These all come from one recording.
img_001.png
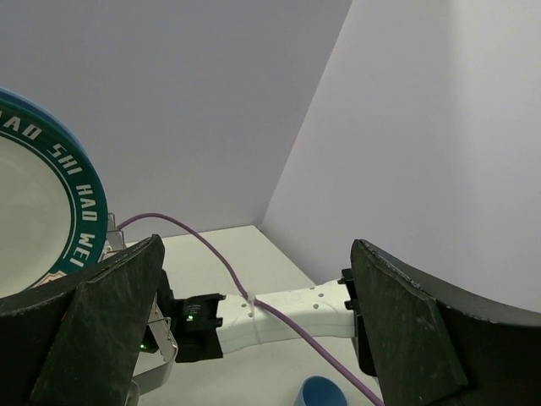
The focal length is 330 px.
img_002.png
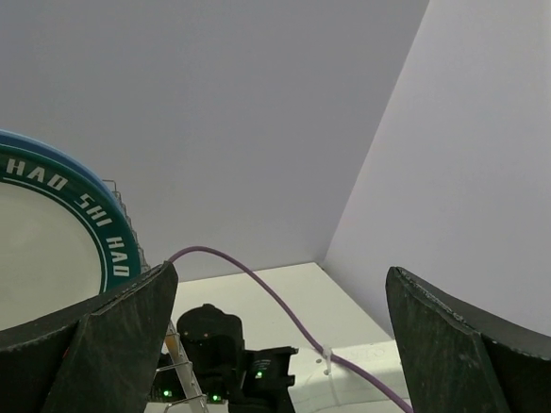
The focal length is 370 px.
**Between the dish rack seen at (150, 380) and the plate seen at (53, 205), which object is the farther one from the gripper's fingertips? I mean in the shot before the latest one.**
the plate

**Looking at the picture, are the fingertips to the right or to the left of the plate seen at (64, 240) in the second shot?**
right

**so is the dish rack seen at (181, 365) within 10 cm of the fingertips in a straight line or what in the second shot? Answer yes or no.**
no

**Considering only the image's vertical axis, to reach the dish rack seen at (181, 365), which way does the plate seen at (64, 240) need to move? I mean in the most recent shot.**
down

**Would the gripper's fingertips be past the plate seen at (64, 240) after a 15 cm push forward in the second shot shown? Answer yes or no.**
yes

